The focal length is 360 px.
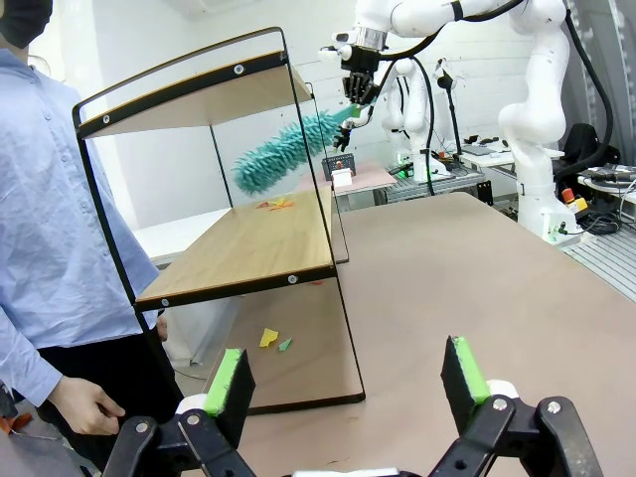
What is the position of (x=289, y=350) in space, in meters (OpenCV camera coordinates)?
(-0.040, 0.145, 0.478)

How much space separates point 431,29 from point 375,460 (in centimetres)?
81.4

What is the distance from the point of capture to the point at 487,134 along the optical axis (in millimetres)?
3298

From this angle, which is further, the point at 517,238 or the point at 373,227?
the point at 373,227

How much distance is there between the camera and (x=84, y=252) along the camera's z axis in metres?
0.47

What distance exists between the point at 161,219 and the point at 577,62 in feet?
12.90

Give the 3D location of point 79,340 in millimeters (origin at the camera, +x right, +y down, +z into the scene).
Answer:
(-356, 144, 442)

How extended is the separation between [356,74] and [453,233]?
0.44m

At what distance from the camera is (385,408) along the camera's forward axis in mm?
336

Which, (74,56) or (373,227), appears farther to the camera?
(74,56)

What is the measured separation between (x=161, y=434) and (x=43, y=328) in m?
0.47

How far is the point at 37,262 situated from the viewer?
1.300ft

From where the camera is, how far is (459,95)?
317.9 cm

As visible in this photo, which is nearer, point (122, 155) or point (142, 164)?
point (122, 155)

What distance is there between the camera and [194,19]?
9.692ft

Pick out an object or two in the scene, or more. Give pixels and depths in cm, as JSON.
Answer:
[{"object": "shelf", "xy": [238, 263], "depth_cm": 35.7}]

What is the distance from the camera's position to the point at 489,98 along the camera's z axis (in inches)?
125.76

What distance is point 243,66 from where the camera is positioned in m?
0.25
